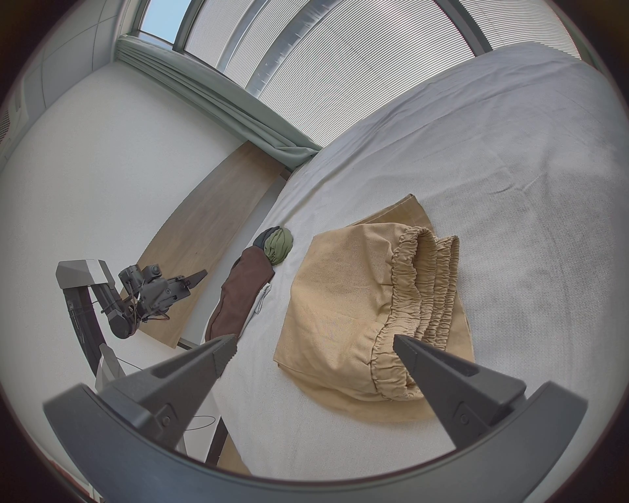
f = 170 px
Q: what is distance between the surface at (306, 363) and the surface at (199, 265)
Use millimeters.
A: 917
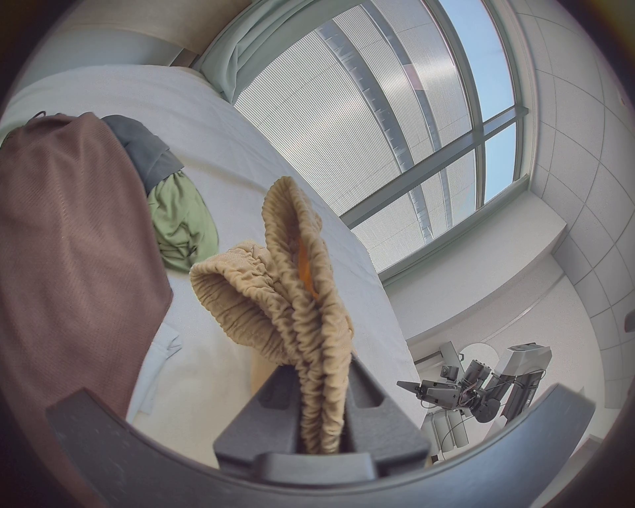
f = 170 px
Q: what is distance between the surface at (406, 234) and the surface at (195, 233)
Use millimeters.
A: 1955
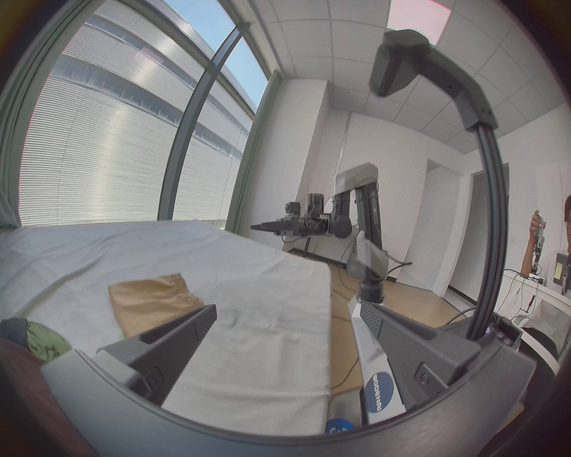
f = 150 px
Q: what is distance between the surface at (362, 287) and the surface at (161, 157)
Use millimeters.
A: 1743
